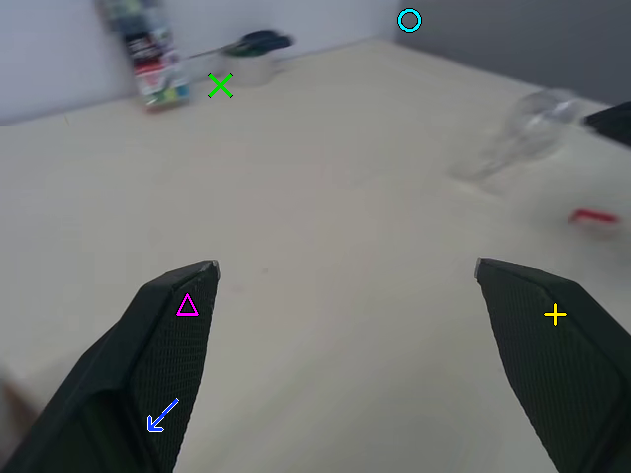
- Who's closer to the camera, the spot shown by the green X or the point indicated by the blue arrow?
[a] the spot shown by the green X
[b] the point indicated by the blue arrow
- [b] the point indicated by the blue arrow
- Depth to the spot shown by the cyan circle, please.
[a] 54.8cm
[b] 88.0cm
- [b] 88.0cm
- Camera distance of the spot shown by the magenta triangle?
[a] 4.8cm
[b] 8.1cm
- [b] 8.1cm
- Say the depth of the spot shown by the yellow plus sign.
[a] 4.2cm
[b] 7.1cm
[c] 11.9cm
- [b] 7.1cm
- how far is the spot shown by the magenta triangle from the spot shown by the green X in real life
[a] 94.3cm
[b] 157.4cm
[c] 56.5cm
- [c] 56.5cm
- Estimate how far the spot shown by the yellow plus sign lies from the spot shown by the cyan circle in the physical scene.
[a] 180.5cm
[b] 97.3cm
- [b] 97.3cm
